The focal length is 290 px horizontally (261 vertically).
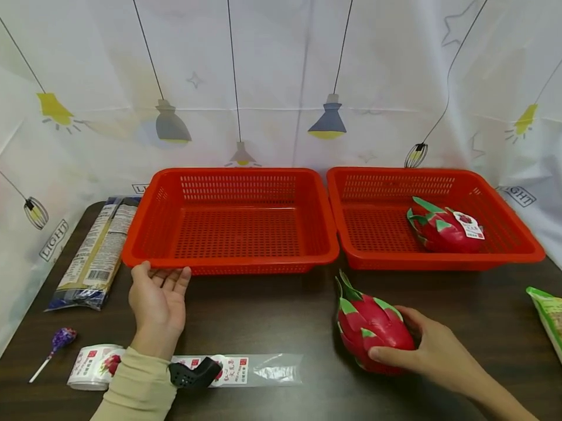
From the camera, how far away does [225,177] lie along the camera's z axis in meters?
0.66

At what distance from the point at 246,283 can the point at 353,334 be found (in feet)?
0.71

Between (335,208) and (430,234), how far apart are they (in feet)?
0.63

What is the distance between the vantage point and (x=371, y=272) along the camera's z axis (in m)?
0.60

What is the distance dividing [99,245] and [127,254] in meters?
0.16

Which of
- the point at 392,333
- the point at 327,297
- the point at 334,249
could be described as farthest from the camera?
the point at 327,297

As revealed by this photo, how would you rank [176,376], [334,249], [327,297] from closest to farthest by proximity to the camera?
[176,376] → [334,249] → [327,297]

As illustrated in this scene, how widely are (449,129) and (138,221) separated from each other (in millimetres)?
624

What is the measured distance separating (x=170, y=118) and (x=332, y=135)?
1.019 feet

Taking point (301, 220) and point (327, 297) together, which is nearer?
point (327, 297)

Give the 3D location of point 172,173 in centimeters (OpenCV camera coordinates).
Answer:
(-23.3, -9.0, 62.3)

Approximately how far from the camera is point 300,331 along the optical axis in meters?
0.47

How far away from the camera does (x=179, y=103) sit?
20.07 inches

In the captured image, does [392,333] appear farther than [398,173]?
No

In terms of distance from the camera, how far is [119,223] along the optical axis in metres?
0.61

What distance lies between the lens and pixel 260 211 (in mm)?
681

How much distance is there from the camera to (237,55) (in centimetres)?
45.6

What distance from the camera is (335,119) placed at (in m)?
0.55

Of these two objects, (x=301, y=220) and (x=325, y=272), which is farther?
(x=301, y=220)

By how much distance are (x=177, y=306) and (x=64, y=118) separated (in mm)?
432

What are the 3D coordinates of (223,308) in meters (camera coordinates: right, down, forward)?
(-0.100, 0.188, 0.499)

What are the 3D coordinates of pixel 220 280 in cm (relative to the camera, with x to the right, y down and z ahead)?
(-11.3, 14.5, 53.7)

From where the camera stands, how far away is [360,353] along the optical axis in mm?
392
